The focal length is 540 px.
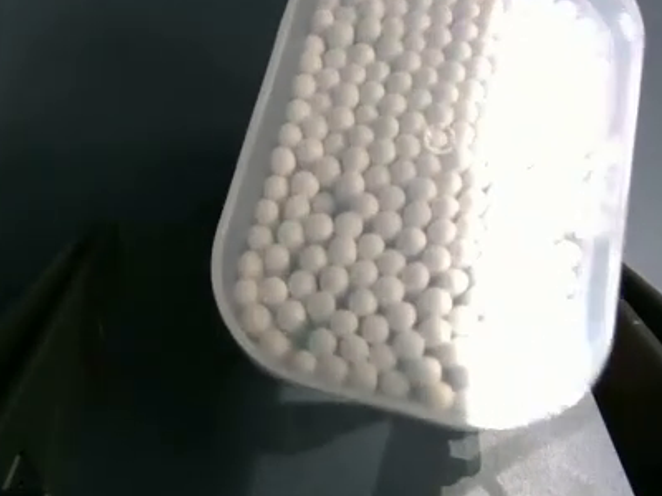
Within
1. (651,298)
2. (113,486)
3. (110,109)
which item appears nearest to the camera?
(651,298)

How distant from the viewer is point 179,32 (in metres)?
0.193

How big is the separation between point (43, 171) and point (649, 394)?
177mm

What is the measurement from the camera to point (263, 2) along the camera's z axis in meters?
0.196

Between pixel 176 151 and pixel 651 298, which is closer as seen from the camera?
pixel 651 298

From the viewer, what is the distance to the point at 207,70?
0.189 m

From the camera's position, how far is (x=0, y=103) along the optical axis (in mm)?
179

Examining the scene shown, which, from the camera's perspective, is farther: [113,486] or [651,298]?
[113,486]

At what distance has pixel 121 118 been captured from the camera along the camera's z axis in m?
0.183

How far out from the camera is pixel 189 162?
0.589 ft

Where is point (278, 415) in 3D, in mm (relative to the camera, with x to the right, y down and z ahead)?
(-16, 50, 158)

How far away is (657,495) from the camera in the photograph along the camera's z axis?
89mm

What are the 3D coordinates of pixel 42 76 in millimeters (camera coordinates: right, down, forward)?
(-101, -60, 183)

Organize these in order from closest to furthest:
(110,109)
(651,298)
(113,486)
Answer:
(651,298) → (113,486) → (110,109)

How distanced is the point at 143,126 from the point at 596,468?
0.177 m

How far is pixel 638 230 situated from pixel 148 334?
0.149 meters

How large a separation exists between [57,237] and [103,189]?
0.022 meters

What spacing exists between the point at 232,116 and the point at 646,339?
0.456ft

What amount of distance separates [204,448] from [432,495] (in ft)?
0.219

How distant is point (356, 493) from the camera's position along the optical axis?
0.153 metres

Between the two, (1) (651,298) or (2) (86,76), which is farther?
(2) (86,76)

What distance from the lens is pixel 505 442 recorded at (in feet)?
0.520

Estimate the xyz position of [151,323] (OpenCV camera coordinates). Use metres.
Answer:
(-0.056, 0.023, 0.163)
